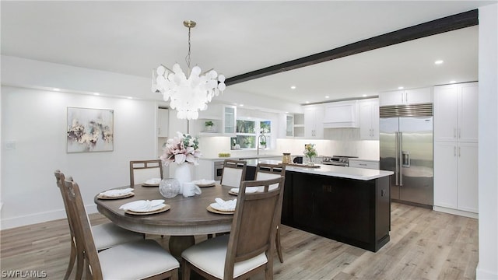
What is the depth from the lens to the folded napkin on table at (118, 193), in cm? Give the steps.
Edge pixels: (98, 196), (133, 192)
Real size parallel to the image plane ≈ 34.2 cm
Apparent size = √((133 - 98)² + (196 - 192)²) = 35 px
Focal length ≈ 260 px
Depth = focal length · real size / apparent size = 260 · 34.2 / 35 = 254.1 cm
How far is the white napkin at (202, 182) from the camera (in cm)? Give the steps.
Edge pixels: (194, 182), (215, 180)
Real size parallel to the image plane ≈ 25.3 cm
Apparent size = √((215 - 194)² + (182 - 180)²) = 21 px
Depth = focal length · real size / apparent size = 260 · 25.3 / 21 = 313.2 cm
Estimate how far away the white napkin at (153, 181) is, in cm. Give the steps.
Edge pixels: (143, 182), (160, 182)
Real size parallel to the image plane ≈ 19.8 cm
Apparent size = 160 - 143 = 17 px
Depth = focal length · real size / apparent size = 260 · 19.8 / 17 = 302.8 cm
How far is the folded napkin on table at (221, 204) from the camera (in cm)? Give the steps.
Edge pixels: (210, 204), (236, 206)
Real size parallel to the image plane ≈ 20.3 cm
Apparent size = √((236 - 210)² + (206 - 204)²) = 26 px
Depth = focal length · real size / apparent size = 260 · 20.3 / 26 = 203.0 cm
